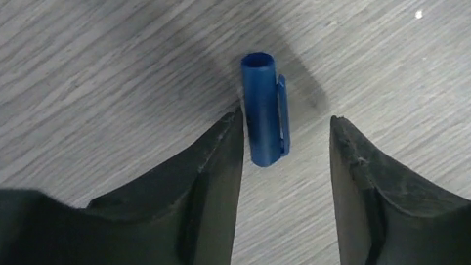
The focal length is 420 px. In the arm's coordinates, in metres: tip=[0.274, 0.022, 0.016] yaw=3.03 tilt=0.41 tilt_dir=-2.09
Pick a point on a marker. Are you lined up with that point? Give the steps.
Marker: at (265, 90)
Spot straight below the gripper: (284, 123)
Error right in the image ≈ -0.007 m
Error up in the image ≈ 0.016 m
Image right, in the arm's axes = (cos(yaw), sin(yaw)) = (cos(3.03), sin(3.03)) = (-0.994, 0.111)
Image up, in the arm's axes = (-sin(yaw), cos(yaw)) = (-0.111, -0.994)
Move = error right × image right + error up × image up = -0.007 × (-0.994, 0.111) + 0.016 × (-0.111, -0.994) = (0.005, -0.017) m
Goal = tip + move = (0.274, 0.022) + (0.005, -0.017) = (0.279, 0.005) m
Distance to move = √(0.005² + (-0.017)²) = 0.018 m
Lined up (within 0.02 m)? 0.018 < 0.02, so yes
